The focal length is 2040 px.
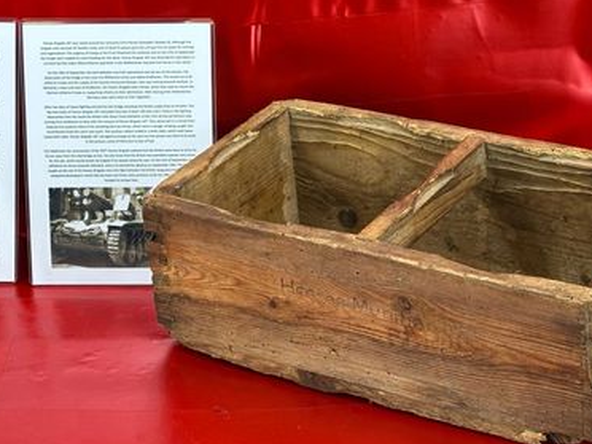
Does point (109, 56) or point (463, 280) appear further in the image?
point (109, 56)

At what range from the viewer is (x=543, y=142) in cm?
254

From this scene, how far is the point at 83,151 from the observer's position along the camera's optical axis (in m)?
2.72

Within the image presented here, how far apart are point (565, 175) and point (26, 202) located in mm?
773

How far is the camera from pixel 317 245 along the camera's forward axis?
236cm

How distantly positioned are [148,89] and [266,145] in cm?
17

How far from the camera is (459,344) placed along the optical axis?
2318mm

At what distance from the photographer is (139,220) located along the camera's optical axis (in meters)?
2.74

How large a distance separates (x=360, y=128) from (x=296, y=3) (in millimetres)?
191

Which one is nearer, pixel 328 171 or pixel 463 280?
pixel 463 280

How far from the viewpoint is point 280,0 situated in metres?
2.70

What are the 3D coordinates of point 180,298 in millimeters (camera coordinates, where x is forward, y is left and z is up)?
(2539, 144, -95)

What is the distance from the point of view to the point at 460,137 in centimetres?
258

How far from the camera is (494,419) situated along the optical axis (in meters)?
2.34

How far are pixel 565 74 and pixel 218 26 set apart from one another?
0.47 meters

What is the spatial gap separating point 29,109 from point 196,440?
0.58 m

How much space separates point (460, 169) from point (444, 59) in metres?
0.26

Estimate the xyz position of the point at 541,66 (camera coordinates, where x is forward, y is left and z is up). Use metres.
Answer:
(2.73, -0.33, 0.21)

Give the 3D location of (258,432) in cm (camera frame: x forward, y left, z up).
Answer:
(239, 4, -25)

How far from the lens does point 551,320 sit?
7.31 feet
